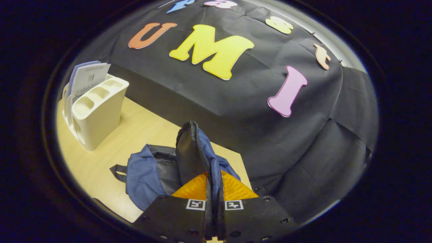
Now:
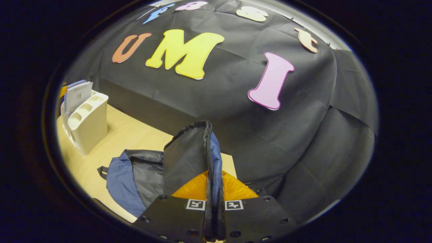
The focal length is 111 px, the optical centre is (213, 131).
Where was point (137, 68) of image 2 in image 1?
[159, 57]
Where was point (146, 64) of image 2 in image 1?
[170, 54]
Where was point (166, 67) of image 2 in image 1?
[193, 62]
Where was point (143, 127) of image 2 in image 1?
[158, 120]
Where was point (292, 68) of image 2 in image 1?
[306, 82]
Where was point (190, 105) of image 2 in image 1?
[213, 103]
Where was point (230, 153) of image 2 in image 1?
[239, 151]
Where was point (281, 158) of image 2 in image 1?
[283, 158]
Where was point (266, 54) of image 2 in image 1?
[287, 67]
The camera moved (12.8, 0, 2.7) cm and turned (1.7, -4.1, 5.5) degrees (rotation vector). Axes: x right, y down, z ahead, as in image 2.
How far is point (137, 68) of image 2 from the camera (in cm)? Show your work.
Match in image 1: (159, 57)
Lens distortion: too large to triangulate
Depth ≈ 41.0 cm
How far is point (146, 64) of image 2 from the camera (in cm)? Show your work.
Match in image 1: (170, 54)
Lens distortion: too large to triangulate
Depth ≈ 40.7 cm
